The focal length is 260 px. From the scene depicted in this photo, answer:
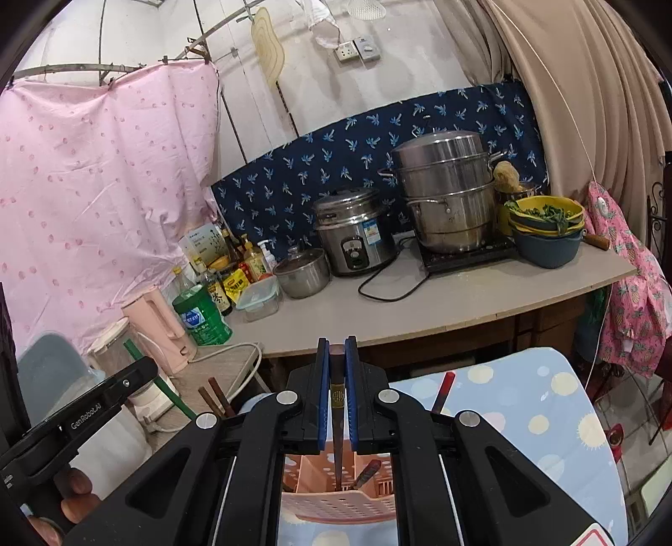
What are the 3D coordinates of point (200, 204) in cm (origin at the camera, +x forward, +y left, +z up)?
(101.1, 61.1, 34.8)

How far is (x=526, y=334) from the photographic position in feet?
2.040

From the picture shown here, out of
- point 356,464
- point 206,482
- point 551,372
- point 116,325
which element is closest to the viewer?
point 206,482

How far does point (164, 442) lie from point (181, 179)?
3.097 ft

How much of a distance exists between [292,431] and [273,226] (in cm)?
117.3

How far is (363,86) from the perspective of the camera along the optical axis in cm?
86.7

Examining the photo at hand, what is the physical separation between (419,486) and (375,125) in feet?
3.382

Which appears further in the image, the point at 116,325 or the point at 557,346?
the point at 557,346

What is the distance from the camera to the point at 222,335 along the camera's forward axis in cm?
74.2

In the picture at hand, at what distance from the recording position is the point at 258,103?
95.8cm

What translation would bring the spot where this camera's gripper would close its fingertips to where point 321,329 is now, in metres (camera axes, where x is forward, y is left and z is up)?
(0.521, 0.042, -0.083)

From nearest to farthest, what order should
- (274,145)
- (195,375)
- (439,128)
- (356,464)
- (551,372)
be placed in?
1. (356,464)
2. (551,372)
3. (195,375)
4. (439,128)
5. (274,145)

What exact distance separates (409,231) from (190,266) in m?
0.935

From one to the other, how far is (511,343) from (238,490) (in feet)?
2.762

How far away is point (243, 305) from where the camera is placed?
788 millimetres

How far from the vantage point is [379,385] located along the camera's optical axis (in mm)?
87

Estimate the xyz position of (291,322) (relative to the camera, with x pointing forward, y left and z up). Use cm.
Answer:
(73.6, 13.2, -11.4)

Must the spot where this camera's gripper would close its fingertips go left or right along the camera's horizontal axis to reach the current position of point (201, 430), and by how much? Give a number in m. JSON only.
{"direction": "left", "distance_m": 0.040}

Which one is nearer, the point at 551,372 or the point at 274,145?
the point at 551,372

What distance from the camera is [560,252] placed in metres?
0.471

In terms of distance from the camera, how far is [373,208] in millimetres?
795

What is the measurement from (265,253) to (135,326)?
644mm

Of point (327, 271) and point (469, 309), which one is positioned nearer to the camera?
point (469, 309)

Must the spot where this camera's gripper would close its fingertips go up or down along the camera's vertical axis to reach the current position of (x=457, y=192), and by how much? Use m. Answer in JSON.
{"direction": "up", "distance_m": 0.258}

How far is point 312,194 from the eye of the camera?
1.035m

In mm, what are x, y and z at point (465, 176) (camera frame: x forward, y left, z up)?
(557, -321, 266)

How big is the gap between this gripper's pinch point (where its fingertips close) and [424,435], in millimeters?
74
